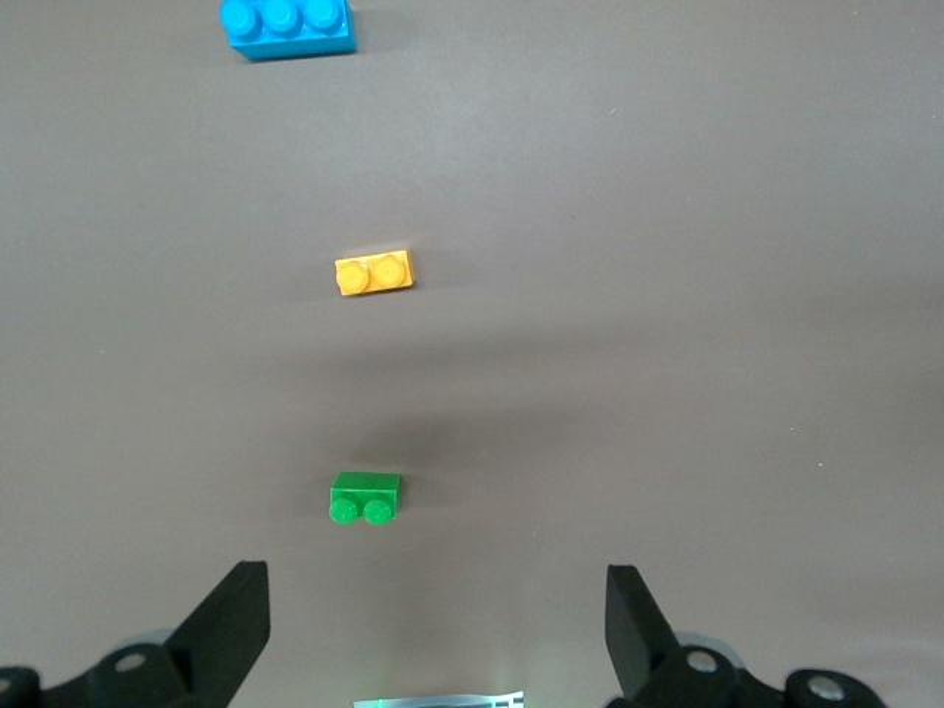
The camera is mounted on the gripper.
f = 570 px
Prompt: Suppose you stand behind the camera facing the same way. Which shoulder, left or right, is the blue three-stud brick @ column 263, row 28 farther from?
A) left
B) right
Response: B

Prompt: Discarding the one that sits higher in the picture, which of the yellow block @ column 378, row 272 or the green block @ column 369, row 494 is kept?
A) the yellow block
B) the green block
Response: B

